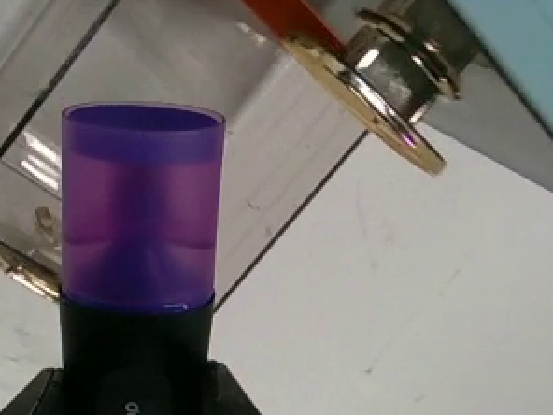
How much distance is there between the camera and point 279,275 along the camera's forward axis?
303mm

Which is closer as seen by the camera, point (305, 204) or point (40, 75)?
point (40, 75)

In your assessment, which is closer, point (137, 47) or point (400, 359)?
point (137, 47)

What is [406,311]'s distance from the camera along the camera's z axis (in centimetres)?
33.9

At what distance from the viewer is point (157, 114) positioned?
12.1cm

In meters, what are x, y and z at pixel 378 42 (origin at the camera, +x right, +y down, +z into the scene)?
(0.018, -0.030, 0.141)

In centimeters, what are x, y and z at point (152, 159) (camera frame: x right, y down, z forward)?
(-1.9, -0.7, 11.4)

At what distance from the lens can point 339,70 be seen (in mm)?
142

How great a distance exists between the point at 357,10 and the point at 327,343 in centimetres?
20.8

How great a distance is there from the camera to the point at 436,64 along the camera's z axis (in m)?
0.140

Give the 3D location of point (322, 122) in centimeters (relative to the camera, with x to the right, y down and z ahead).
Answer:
(1.6, -3.1, 28.2)

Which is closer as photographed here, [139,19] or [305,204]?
[139,19]

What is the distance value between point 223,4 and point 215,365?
5.70 inches

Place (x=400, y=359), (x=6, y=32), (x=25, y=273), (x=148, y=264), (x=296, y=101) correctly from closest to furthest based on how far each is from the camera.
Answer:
(x=148, y=264), (x=6, y=32), (x=25, y=273), (x=296, y=101), (x=400, y=359)

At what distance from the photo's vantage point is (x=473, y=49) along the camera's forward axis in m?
0.119

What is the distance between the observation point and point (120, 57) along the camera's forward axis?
24.1cm

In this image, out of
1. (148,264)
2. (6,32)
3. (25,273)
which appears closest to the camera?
(148,264)

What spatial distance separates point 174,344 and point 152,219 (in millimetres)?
24

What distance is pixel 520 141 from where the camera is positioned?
14.4 centimetres

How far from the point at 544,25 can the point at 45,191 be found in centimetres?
17.7

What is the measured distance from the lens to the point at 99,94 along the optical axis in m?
0.243

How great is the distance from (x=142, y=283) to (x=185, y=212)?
0.045 feet

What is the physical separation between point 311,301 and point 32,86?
0.147m
